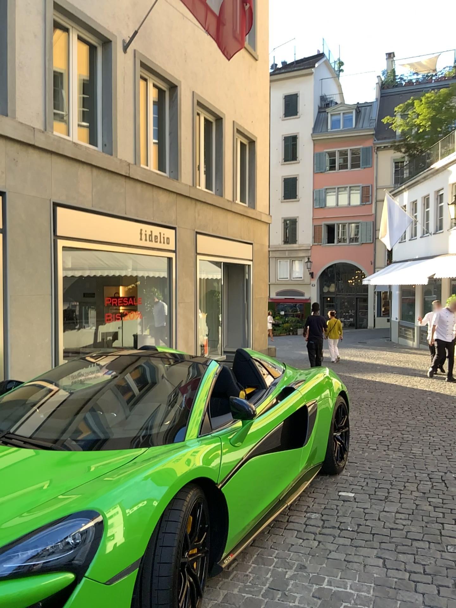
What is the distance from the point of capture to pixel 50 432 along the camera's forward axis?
2.48m

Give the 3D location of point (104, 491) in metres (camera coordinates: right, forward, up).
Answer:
(-0.47, 1.96, -0.75)

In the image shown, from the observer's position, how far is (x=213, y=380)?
9.48 ft

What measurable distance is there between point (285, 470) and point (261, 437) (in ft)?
1.41

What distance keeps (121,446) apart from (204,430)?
484 millimetres

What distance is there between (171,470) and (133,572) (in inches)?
16.1

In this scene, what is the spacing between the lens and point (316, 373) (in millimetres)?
4266

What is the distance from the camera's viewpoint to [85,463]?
85.6 inches

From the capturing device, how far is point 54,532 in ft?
5.88

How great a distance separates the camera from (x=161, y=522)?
2047 millimetres

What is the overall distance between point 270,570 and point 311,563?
0.24 metres

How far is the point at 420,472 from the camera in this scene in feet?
14.6

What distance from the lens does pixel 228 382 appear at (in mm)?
2900

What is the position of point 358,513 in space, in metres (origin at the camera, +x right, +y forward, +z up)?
(0.91, 3.52, -1.50)

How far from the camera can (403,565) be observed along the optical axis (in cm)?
278

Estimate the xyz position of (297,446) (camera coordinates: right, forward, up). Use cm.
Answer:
(49, 358, -105)
